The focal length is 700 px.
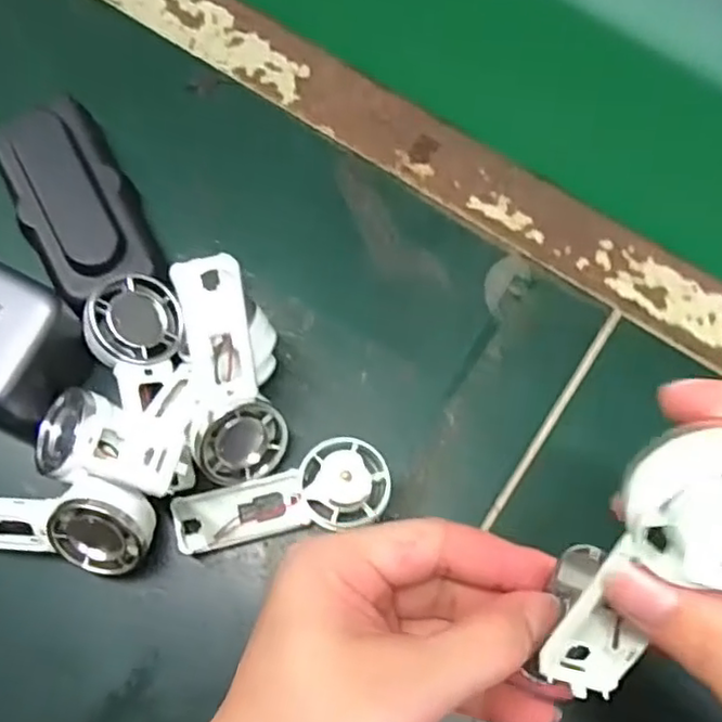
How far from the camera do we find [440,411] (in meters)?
0.329

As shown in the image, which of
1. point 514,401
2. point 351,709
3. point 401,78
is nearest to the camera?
point 351,709

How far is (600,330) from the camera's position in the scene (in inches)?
13.47

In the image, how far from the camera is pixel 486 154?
375 millimetres

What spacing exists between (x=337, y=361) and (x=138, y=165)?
141 millimetres

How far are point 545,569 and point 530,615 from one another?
17mm

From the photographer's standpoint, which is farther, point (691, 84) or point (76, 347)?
point (691, 84)

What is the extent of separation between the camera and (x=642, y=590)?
0.174 m

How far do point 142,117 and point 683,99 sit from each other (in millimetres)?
287

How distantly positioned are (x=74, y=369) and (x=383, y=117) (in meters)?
0.199

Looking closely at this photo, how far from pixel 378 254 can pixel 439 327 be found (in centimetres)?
4.7

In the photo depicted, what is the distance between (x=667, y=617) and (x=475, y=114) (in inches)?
12.54

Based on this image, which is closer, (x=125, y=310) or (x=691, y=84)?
(x=125, y=310)

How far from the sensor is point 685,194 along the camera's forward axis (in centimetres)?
40.8

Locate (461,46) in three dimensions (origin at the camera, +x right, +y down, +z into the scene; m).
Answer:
(0.056, -0.169, 0.429)

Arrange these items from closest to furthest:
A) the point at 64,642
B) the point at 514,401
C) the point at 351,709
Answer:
the point at 351,709, the point at 64,642, the point at 514,401

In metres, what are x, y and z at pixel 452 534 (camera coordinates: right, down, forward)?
(0.030, 0.058, 0.222)

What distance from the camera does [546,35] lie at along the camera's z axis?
43.0 cm

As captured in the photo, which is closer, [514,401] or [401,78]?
[514,401]

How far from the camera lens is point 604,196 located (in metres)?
0.416

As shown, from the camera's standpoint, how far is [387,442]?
1.047 ft

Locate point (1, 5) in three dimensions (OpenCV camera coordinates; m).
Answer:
(-0.184, -0.176, 0.398)

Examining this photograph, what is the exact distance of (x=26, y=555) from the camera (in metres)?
0.297
